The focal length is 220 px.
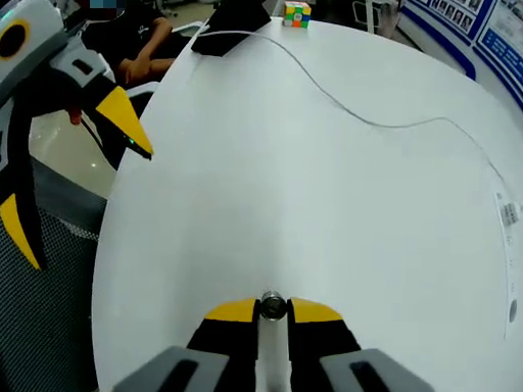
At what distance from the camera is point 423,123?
0.25 m

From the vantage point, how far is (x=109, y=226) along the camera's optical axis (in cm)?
18.8

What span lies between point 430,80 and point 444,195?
0.32m

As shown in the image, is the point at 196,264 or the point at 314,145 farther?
the point at 314,145

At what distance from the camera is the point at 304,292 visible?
6.48 inches

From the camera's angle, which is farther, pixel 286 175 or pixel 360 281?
pixel 286 175

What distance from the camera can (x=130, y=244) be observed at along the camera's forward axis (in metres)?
0.18

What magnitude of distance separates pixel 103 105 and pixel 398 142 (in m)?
0.31

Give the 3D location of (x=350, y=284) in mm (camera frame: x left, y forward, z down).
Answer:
(-77, 166, 77)

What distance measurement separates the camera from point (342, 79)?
0.28m

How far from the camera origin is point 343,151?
0.735 feet

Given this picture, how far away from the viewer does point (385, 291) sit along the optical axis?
16.1 cm

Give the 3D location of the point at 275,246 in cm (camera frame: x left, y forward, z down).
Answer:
(-1.2, 18.2, 4.3)

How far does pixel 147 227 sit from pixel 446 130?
0.45 metres

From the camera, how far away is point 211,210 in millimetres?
196

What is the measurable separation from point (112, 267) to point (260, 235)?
15.4 centimetres

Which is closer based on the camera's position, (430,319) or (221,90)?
(430,319)
